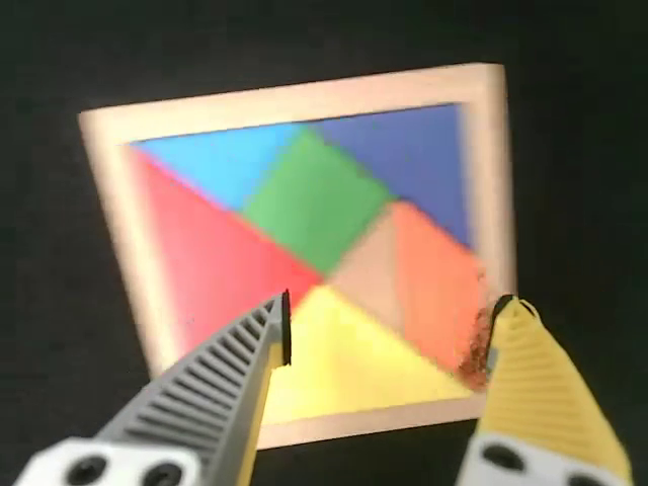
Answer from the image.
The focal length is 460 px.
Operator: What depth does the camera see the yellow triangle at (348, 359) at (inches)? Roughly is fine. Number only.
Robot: 6
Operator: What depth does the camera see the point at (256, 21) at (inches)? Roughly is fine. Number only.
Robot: 5
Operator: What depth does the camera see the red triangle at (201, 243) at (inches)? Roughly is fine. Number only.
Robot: 6
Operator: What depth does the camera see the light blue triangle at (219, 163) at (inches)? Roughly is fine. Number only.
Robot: 6
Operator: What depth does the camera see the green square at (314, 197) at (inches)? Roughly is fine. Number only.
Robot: 6
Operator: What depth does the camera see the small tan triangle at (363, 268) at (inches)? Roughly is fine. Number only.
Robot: 6
